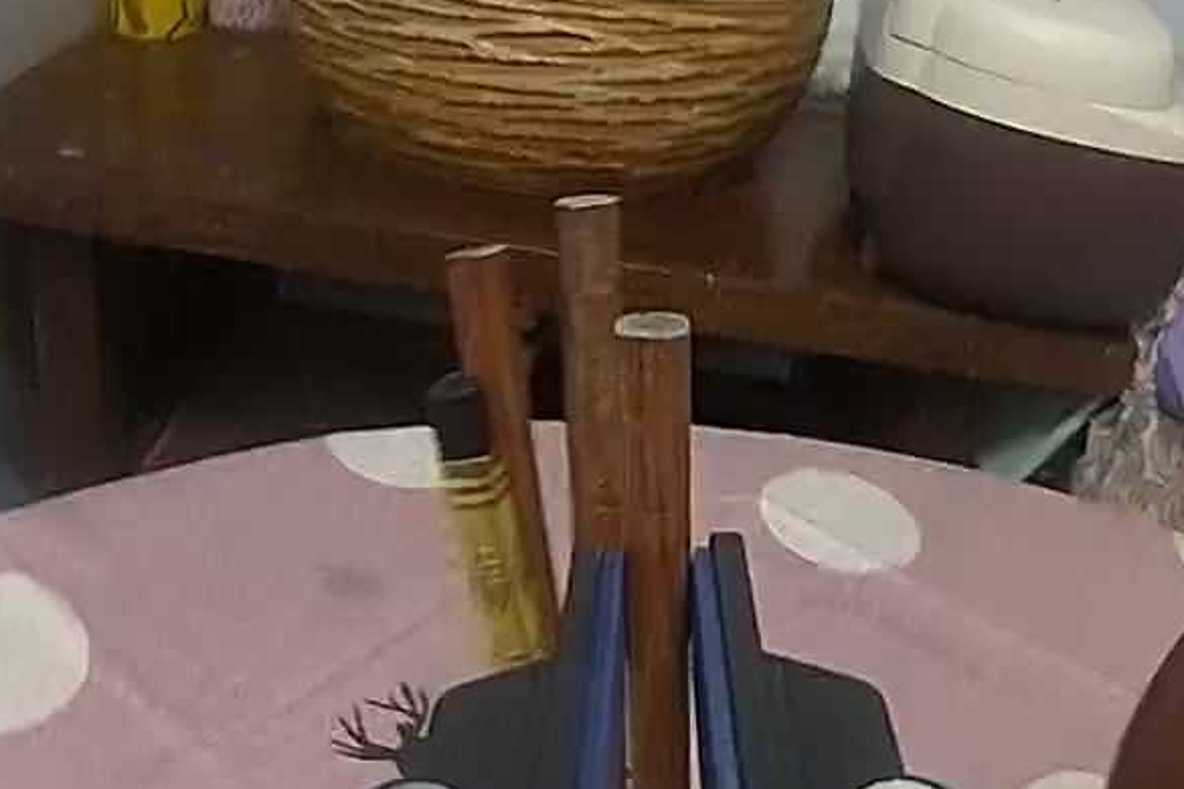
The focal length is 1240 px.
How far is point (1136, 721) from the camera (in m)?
0.162
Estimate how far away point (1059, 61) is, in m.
0.644
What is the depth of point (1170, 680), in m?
0.158
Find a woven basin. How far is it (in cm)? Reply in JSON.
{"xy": [527, 37], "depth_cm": 69.9}
